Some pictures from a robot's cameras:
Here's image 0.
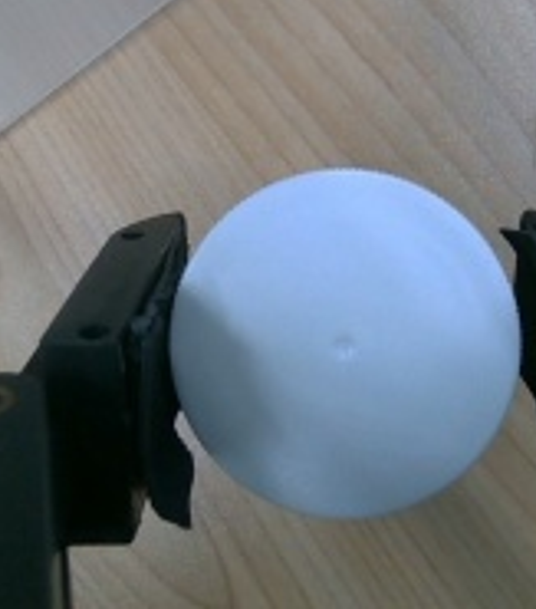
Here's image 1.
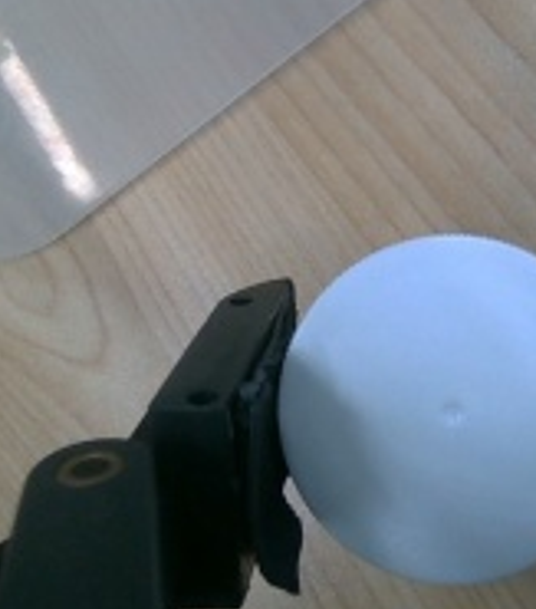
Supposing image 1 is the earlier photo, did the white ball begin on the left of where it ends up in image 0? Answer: No
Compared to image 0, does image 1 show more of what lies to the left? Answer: Yes
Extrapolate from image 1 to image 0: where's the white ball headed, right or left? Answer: Left
